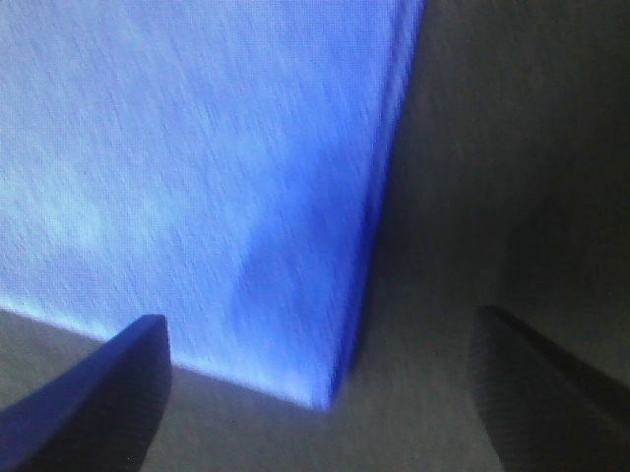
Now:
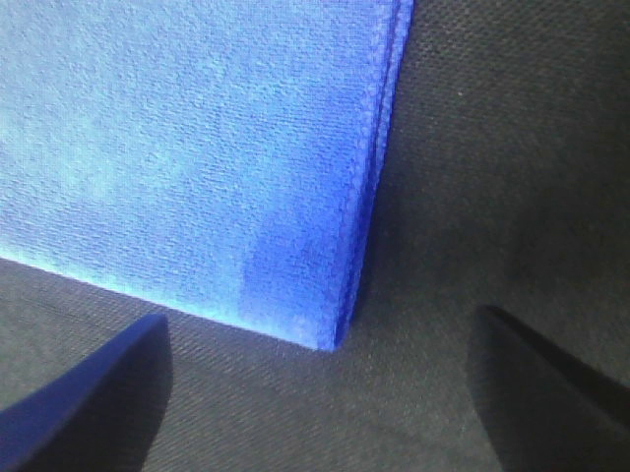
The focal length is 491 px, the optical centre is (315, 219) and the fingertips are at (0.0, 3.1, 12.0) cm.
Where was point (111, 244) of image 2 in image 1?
[99, 291]
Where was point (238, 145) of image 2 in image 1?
[227, 193]
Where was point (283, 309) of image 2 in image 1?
[277, 361]
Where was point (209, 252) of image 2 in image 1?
[199, 304]
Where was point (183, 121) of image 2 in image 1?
[170, 172]
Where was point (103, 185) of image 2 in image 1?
[90, 233]
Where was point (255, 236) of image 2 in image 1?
[247, 288]
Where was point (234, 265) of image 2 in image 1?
[225, 318]
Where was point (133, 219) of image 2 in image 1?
[120, 268]
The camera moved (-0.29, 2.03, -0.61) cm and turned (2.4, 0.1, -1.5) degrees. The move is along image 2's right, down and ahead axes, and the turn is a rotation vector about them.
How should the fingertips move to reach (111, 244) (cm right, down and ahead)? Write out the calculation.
Match in image 1: (99, 291)
Lens distortion: small
Without the rotation = (99, 291) rotated by (-2.4, -0.1, 1.5) degrees = (94, 306)
Disparity in y = 306 − 244 = 62 px
Pixels from centre = 306 − 219 = 87 px
Depth = (focal length × move down − pixels from centre × move ahead) ÷ disparity = (491 × 2.03 − 87 × (-0.61)) ÷ 62 = (996.73 − (-53.07)) ÷ 62 = 1049.8 ÷ 62 = 16.9 cm
Right of the camera = (x − centre x) × depth ÷ focal length = (111 − 315) × 16.9 ÷ 491 = -7.0 cm
Down from the camera = (y − centre y) × depth ÷ focal length = (244 − 219) × 16.9 ÷ 491 = 0.9 cm
From the fingertips = (right, down, depth) − fingertips = (-7.0, 0.9, 16.9) − (0.0, 3.1, 12.0) = (-7.0, -2.2, 4.9) cm
Would the fingertips close on that exact spot? no
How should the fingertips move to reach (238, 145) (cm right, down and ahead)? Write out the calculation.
Match in image 1: (227, 193)
Lens distortion: small
Without the rotation = (227, 193) rotated by (-2.4, -0.1, 1.5) degrees = (227, 211)
Disparity in y = 211 − 145 = 66 px
Pixels from centre = 211 − 219 = -8 px
Depth = (focal length × move down − pixels from centre × move ahead) ÷ disparity = (491 × 2.03 − (-8) × (-0.61)) ÷ 66 = (996.73 − 4.88) ÷ 66 = 991.85 ÷ 66 = 15.0 cm
Right of the camera = (x − centre x) × depth ÷ focal length = (238 − 315) × 15.0 ÷ 491 = -2.4 cm
Down from the camera = (y − centre y) × depth ÷ focal length = (145 − 219) × 15.0 ÷ 491 = -2.3 cm
From the fingertips = (right, down, depth) − fingertips = (-2.4, -2.3, 15.0) − (0.0, 3.1, 12.0) = (-2.4, -5.4, 3.0) cm
Would the fingertips close on that exact spot? no
